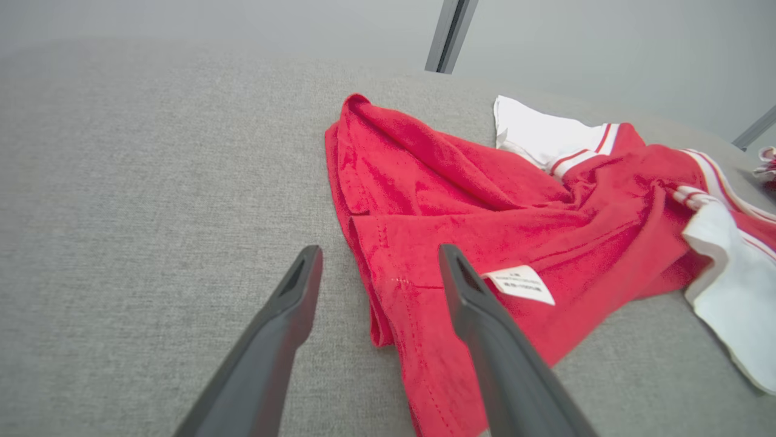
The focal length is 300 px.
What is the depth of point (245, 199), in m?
0.176
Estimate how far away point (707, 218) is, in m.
0.183
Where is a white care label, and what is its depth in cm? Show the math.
Position in the image: (518, 283)
Edges: (487, 273), (546, 286)
Apparent span = √((546 - 487)² + (286 - 273)²) = 60 px
Actual span ≈ 2.6 cm
Depth = focal length · actual span / apparent span = 300 · 2.6 / 60 = 13.0 cm
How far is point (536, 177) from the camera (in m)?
0.218
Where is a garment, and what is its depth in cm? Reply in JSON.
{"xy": [559, 205], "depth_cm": 19.0}
